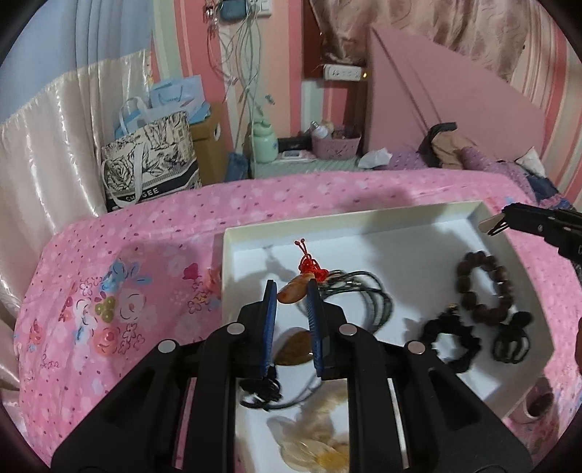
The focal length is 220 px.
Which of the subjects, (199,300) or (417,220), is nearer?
(199,300)

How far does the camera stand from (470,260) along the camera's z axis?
0.618ft

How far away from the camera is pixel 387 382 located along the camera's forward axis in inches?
1.90

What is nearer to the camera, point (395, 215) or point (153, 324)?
point (153, 324)

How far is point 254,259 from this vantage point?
0.21 meters

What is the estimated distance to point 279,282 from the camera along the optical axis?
0.20 m

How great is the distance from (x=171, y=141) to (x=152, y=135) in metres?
0.05

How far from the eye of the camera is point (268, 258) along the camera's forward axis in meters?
0.21

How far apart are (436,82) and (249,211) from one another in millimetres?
979

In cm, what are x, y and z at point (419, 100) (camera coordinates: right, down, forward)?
(52.0, -53.4, 68.6)

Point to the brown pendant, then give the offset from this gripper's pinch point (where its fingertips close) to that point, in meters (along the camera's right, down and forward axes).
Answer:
(294,349), offset (0.003, 0.051, 0.021)

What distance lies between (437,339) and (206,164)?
671 mm

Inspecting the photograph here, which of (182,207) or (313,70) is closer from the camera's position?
(182,207)

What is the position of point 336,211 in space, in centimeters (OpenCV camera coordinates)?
(5.1, -2.4, 25.1)

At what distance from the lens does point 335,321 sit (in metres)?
0.08

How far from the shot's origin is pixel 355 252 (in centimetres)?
21.6

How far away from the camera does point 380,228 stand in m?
0.23

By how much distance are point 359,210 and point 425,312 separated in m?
0.14
